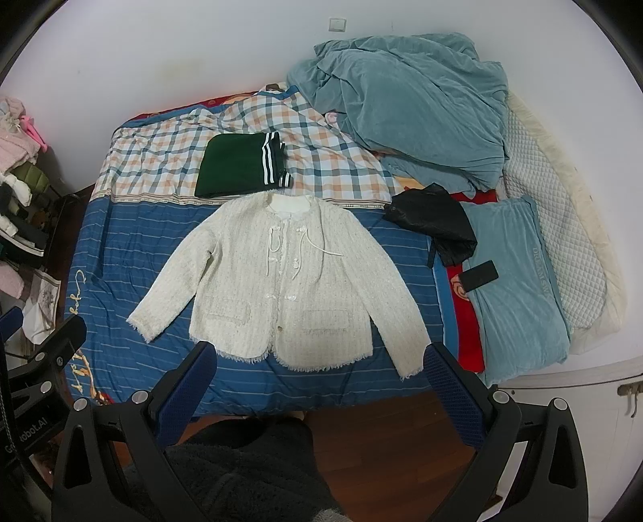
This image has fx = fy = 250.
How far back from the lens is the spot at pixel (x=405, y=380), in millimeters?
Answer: Around 668 millimeters
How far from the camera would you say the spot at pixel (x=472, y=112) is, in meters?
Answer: Around 0.678 meters
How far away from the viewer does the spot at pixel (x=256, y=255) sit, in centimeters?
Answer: Around 75.8 centimeters
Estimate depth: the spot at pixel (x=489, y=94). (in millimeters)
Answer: Around 645 millimeters
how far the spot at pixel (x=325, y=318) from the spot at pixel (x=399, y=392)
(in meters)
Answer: Around 0.324 meters
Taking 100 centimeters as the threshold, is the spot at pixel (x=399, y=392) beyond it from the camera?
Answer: No
